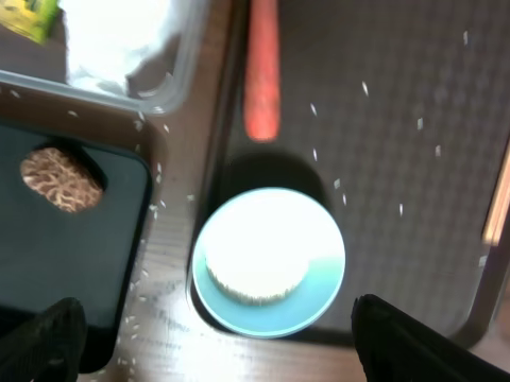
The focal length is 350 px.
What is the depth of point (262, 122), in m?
0.270
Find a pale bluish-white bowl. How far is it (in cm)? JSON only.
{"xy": [265, 212], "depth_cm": 29.0}
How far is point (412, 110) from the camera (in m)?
0.305
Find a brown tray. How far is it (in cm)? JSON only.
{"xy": [437, 56], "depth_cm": 29.9}
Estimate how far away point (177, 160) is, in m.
0.298
